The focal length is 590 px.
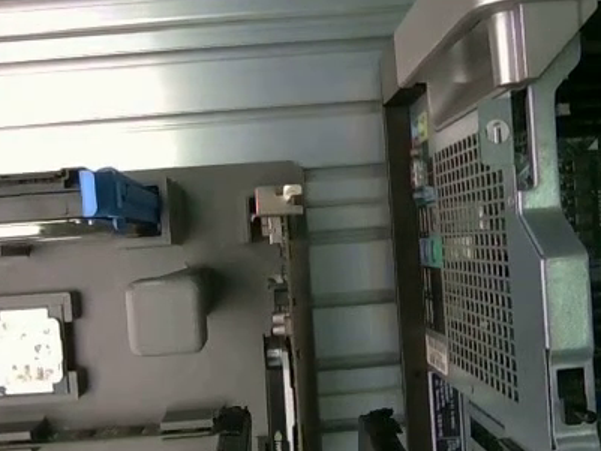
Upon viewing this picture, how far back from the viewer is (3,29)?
0.363 metres

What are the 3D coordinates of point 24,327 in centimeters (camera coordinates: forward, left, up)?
(33.6, 16.2, -6.0)

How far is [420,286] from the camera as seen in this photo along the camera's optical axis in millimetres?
355

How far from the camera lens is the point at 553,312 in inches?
8.08

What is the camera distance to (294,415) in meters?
0.286

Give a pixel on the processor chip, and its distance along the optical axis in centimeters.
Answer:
[27,345], 33.5 centimeters

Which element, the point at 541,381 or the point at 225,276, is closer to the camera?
the point at 541,381

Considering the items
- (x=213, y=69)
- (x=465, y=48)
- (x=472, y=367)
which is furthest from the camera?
(x=213, y=69)

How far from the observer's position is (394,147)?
1.169ft

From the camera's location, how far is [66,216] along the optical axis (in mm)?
210

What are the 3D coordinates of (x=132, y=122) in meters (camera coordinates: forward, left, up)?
(0.366, 0.105, 0.064)

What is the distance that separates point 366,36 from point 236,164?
0.114m

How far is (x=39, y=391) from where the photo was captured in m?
0.336

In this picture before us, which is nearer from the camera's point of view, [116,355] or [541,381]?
[541,381]

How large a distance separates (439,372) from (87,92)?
0.271 m

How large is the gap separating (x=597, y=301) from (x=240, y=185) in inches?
8.92

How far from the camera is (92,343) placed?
0.353m

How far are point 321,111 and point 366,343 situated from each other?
0.148 meters
